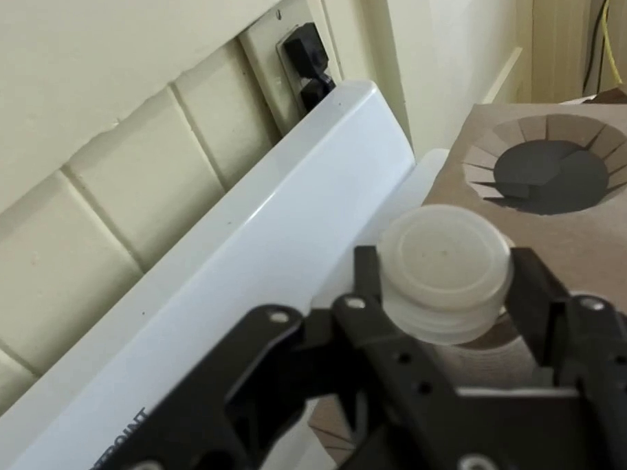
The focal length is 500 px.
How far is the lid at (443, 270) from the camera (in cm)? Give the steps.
Real size ≈ 4.8 cm
Endpoints: (443, 204), (443, 345)
Apparent size = 345 − 204 = 141 px
Distance = focal length × real size ÷ apparent size = 500 × 4.8 ÷ 141 = 17.0 cm
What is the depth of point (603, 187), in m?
0.253
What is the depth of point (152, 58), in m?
0.278
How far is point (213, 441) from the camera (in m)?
0.083
